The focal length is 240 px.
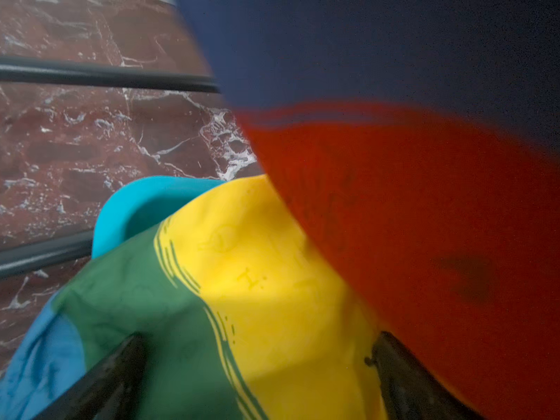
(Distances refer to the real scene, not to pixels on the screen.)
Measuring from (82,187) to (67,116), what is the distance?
2.93 inches

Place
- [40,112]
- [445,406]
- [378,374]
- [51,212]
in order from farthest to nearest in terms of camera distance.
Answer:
[40,112] > [51,212] > [378,374] > [445,406]

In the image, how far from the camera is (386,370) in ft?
0.297

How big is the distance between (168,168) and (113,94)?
101 mm

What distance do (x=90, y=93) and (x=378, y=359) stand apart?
12.91 inches

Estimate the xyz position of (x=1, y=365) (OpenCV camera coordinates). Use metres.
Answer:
(-0.182, 0.095, 0.137)

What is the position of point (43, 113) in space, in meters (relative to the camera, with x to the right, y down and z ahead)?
(-0.224, -0.086, 0.203)

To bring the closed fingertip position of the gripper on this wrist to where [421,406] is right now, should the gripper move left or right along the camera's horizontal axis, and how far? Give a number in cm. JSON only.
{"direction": "right", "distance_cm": 5.0}

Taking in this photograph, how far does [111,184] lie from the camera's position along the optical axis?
0.701 feet

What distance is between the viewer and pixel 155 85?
0.256m

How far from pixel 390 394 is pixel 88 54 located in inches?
14.99

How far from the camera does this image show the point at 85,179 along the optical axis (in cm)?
20.3

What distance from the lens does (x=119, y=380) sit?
7.4 centimetres

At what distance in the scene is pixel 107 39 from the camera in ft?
0.886

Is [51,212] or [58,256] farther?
[51,212]

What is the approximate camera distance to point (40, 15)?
0.771 feet

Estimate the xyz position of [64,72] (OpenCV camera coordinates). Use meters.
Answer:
(-0.198, -0.118, 0.198)

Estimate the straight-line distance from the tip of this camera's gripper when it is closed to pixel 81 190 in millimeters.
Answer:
212

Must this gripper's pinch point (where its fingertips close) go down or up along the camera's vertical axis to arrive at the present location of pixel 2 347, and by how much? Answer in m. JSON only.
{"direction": "down", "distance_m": 0.035}

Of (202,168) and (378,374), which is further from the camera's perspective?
(202,168)

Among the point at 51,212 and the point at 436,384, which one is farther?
the point at 51,212

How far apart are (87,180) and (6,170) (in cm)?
5.4

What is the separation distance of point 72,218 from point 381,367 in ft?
0.790

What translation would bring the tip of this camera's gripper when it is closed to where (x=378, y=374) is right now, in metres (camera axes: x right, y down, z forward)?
(0.047, 0.011, 0.002)

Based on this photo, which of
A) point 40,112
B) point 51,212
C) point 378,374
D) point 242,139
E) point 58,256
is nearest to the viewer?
point 378,374

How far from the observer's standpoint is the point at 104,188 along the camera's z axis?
209 mm

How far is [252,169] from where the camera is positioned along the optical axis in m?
0.319
